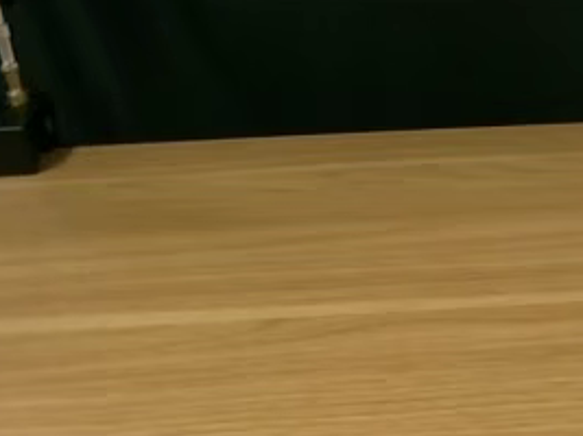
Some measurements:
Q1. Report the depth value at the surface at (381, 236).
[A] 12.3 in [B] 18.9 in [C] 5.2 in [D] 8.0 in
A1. B

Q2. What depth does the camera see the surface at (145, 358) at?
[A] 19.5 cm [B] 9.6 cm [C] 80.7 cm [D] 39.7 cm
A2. D

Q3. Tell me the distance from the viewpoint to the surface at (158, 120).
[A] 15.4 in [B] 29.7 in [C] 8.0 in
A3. B

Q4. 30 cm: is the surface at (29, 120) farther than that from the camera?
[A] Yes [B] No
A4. A

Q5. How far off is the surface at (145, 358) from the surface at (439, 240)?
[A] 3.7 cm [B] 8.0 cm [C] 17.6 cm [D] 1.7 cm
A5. C

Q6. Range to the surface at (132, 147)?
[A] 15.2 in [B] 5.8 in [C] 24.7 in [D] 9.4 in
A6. C

